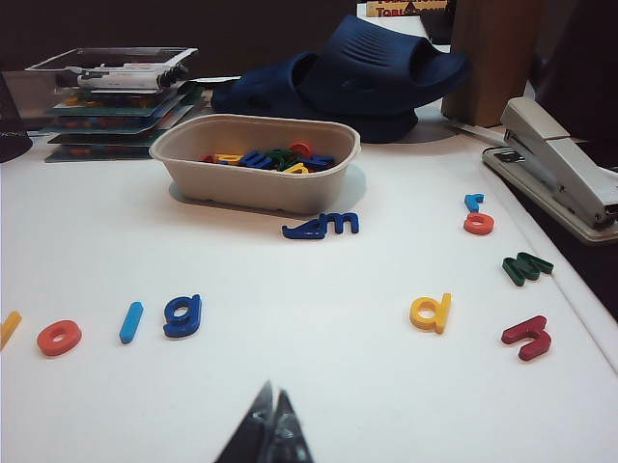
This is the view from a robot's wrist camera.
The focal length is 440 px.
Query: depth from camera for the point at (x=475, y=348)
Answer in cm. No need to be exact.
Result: 26 cm or so.
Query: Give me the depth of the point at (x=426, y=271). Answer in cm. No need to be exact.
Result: Looks like 32 cm.
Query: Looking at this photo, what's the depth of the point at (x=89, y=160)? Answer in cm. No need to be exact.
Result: 50 cm.
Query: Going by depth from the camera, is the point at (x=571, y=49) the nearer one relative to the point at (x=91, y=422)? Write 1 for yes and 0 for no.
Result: 0
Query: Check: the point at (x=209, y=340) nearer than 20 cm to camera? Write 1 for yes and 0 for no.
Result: 0
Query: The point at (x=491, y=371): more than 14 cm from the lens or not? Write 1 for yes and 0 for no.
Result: 1
